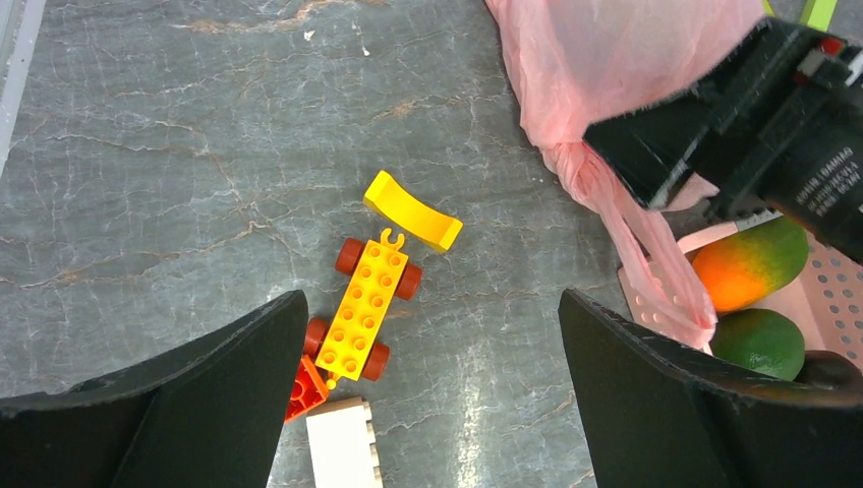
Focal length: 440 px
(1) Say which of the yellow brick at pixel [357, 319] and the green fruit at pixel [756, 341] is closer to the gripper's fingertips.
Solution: the yellow brick
